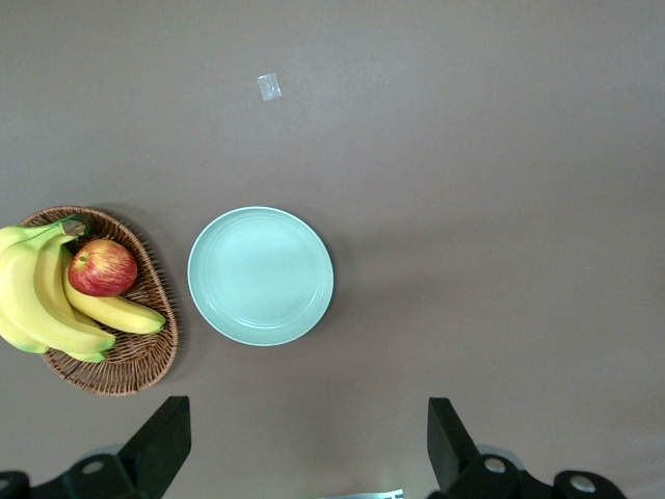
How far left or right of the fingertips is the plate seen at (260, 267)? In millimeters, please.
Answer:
96 mm left.
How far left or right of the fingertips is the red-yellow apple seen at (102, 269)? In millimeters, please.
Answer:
280 mm left.
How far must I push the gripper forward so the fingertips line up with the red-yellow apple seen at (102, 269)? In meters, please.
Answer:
0.334 m.
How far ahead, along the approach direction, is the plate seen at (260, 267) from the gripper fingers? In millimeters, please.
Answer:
400 mm.
